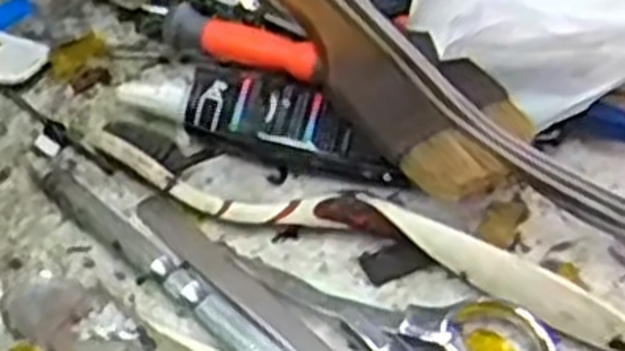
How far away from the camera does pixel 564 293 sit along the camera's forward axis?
284 mm

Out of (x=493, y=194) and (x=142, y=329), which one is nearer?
(x=142, y=329)

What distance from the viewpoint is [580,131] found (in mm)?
335

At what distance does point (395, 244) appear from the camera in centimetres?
30.4

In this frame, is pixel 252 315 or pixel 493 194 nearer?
pixel 252 315

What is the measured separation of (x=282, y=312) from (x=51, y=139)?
0.100 metres

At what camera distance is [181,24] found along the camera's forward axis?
0.345 metres

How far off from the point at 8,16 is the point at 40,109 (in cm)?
4.7

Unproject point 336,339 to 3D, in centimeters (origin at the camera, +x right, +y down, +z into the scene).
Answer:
(0.7, 4.5, 28.5)

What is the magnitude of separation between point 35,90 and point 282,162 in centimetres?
8.8

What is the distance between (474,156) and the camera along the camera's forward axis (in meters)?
0.296

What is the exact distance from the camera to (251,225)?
31.0 cm

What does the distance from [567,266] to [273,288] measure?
0.088 meters

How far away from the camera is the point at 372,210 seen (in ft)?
0.990

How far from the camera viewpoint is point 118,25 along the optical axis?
371 millimetres

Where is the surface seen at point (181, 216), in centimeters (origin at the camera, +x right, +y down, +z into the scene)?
(-3.9, 1.2, 31.3)

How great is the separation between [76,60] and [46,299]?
10.1 centimetres

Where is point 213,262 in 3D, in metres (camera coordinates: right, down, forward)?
(-0.028, 0.025, 0.300)

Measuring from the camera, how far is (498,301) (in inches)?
11.40

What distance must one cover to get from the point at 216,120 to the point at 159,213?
3.4 cm
